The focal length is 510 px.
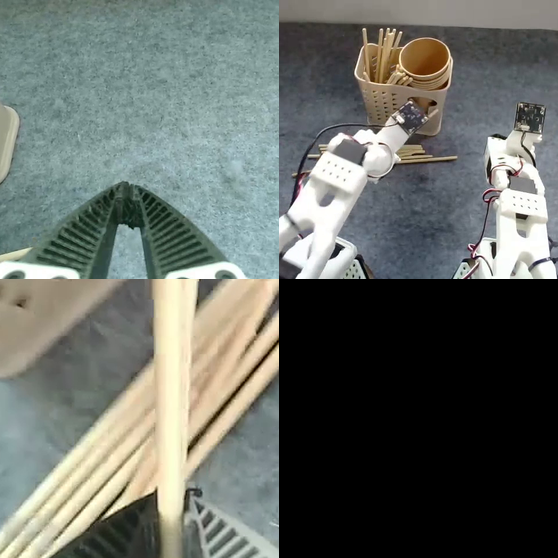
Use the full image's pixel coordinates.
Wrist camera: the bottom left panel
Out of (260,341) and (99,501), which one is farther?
(99,501)

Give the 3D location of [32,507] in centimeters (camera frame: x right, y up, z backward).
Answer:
(-4.2, -3.5, -20.9)

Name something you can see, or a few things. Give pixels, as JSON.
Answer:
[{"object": "single chopstick", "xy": [171, 325]}]

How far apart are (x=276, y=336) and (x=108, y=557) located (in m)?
0.10

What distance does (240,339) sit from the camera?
179 mm

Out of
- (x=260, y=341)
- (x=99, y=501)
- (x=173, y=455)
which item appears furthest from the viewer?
(x=99, y=501)

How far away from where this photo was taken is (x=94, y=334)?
0.655ft

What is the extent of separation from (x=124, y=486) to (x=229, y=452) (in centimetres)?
4.3

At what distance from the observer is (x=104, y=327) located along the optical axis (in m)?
0.20

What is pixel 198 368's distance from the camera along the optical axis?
0.18 m

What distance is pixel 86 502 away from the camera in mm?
205

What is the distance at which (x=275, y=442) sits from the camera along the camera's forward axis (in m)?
0.18

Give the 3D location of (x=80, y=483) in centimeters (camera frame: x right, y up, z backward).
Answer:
(-2.3, -2.5, -20.2)

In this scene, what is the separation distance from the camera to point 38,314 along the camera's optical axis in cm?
18.3

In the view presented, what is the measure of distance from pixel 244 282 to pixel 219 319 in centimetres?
1.5

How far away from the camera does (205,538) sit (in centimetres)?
11.3

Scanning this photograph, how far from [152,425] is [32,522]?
2.50 inches

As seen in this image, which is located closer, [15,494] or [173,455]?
[173,455]
